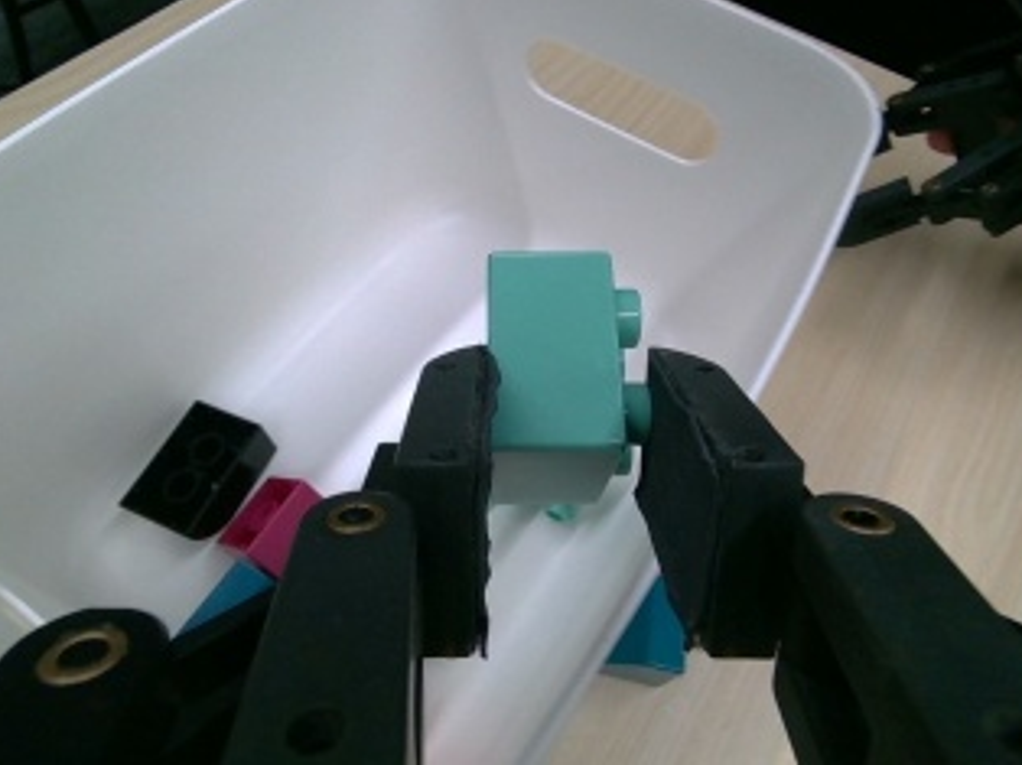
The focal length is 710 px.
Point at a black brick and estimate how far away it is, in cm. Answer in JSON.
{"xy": [200, 467], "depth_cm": 26.1}
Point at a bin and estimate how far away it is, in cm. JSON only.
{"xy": [115, 193], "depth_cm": 20.8}
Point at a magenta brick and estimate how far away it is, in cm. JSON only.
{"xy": [275, 522], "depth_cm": 24.5}
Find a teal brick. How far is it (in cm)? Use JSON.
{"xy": [558, 366], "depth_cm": 11.0}
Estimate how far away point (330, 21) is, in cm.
24.6
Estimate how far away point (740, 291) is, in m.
0.28
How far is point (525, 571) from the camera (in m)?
0.27
